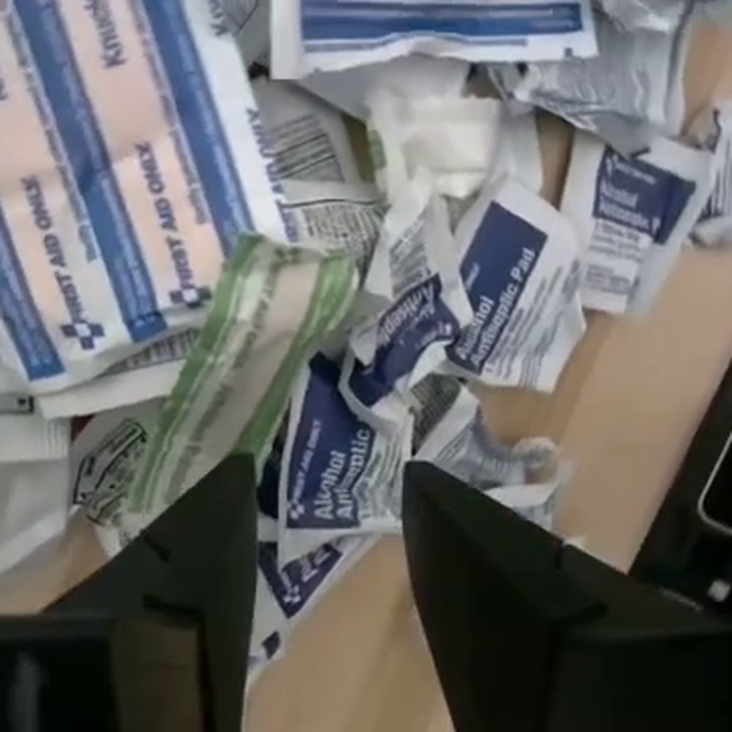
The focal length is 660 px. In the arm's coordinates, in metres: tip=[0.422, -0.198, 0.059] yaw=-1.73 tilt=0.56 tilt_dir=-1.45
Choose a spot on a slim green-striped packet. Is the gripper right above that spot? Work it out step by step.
Slim green-striped packet: pixel (287, 285)
Spot straight below the gripper: (273, 453)
Offset right in the picture ≈ -0.008 m, ignoring height (the point only appears right of the landing spot because of the viewpoint)
Offset up in the picture ≈ 0.033 m
Picture right, in the arm's axes = (cos(yaw), sin(yaw)) = (cos(-1.73), sin(-1.73)) = (-0.159, -0.987)
Picture up, in the arm's axes = (-sin(yaw), cos(yaw)) = (0.987, -0.159)
Move = offset right * picture right + offset up * picture up = -0.008 * (-0.159, -0.987) + 0.033 * (0.987, -0.159) = (0.034, 0.003) m
Goal = tip + move = (0.422, -0.198) + (0.034, 0.003) = (0.456, -0.195) m
Length of the move = sqrt(0.034^2 + 0.003^2) = 0.034 m
Lined up (within 0.02 m)? 0.034 >= 0.02, so no
